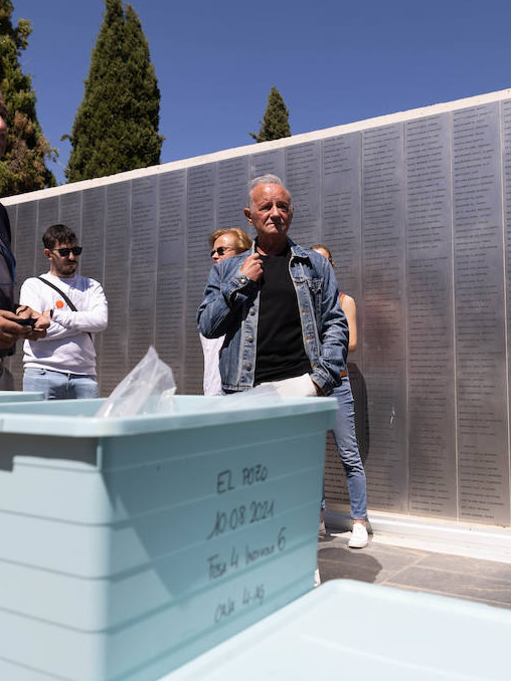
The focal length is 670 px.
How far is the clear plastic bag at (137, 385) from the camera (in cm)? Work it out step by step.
Edge pixels: (155, 349), (99, 416)
Actual size ≈ 11.7 cm
Size in the image = √((155 - 99)² + (416 - 349)²) = 87 px
Distance from the camera = focal length × actual size / size in the image = 670 × 11.7 / 87 = 90.1 cm
